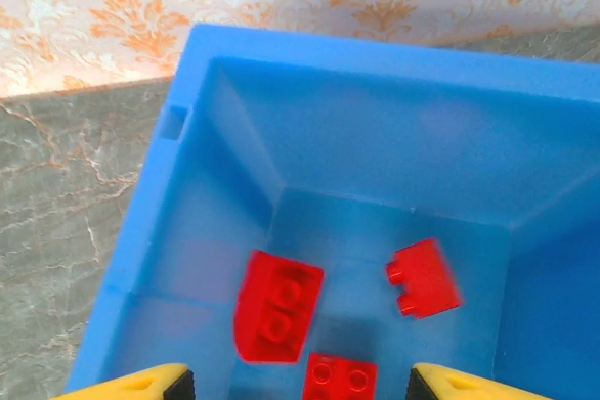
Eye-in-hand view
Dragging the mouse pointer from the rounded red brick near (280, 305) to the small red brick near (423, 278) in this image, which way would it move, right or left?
right
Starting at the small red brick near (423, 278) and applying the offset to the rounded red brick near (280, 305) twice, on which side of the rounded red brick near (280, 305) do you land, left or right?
left
